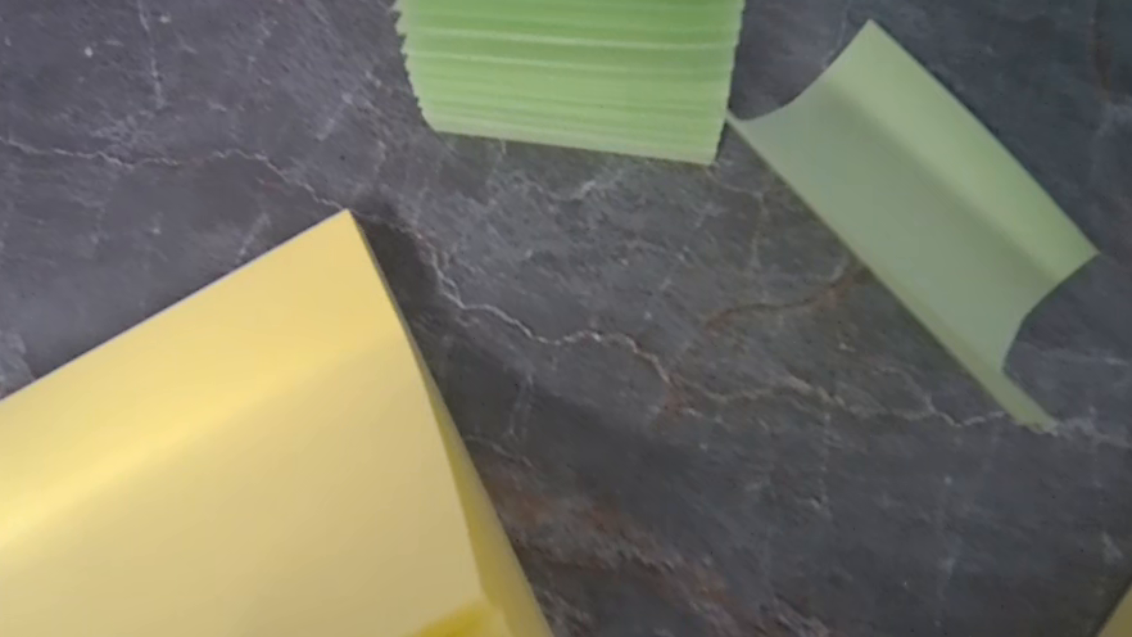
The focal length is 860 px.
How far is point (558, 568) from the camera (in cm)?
14.3
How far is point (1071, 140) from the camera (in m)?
0.148
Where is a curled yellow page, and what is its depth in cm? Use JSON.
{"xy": [259, 448], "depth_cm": 13.6}
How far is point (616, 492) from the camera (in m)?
0.144
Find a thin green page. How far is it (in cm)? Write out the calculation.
Position in the image: (883, 154)
Opposite edges: (882, 281), (1010, 157)
Span in the image = √((1010 − 882)² + (281 − 157)²) = 178 px
Actual span ≈ 2.8 cm
Depth = focal length × actual span ÷ span in the image = 860 × 2.8 ÷ 178 = 13.5 cm
